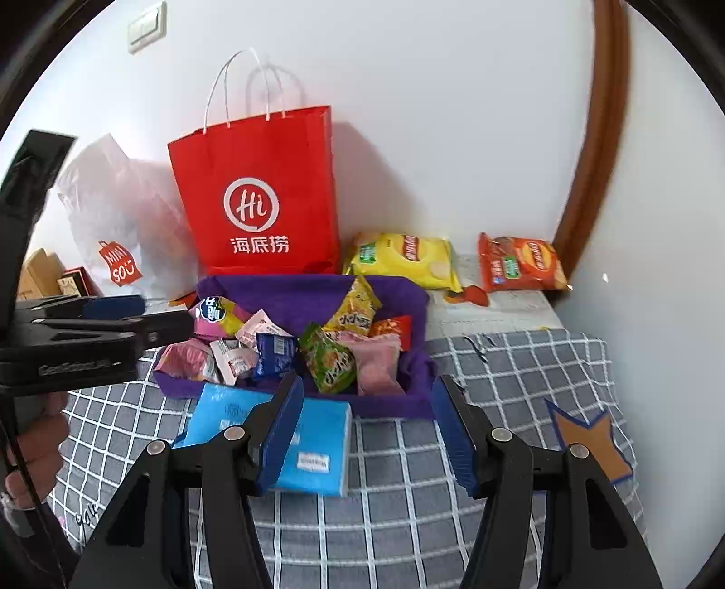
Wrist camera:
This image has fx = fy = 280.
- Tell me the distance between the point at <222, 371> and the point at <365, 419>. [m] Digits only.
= 0.173
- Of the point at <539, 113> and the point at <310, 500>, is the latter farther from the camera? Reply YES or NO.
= NO.
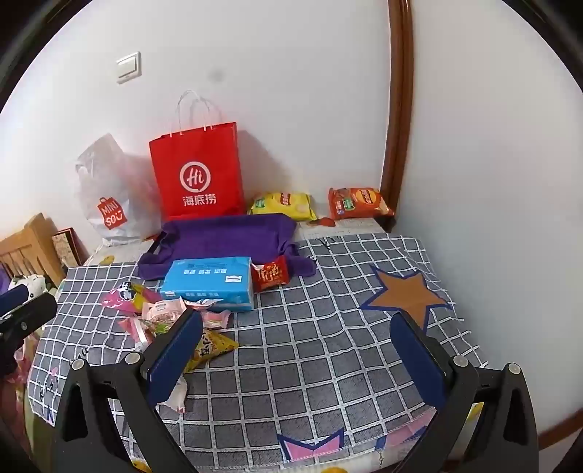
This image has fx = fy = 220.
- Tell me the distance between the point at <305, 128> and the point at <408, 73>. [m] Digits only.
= 0.367
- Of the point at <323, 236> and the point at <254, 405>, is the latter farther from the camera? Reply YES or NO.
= NO.
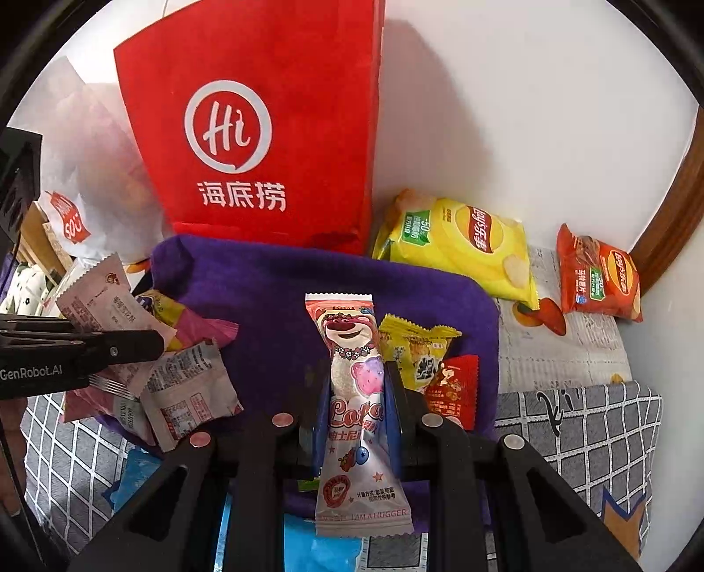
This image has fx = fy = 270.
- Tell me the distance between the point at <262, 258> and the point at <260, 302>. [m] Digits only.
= 0.044
